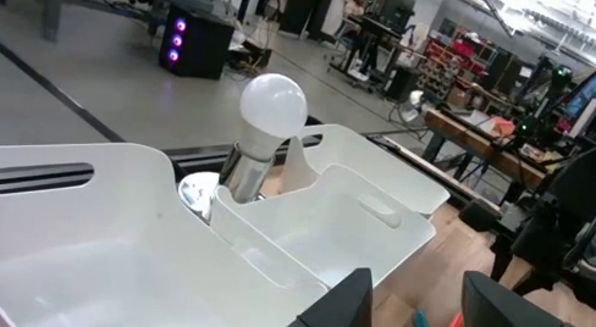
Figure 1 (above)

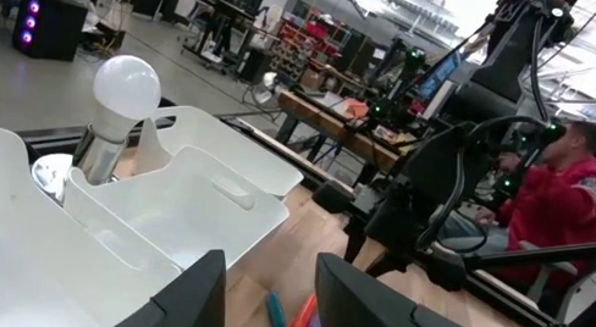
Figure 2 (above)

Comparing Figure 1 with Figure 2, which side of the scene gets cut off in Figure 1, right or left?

Right

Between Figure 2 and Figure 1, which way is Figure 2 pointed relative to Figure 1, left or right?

Right

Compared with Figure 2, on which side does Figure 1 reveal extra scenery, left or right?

Left

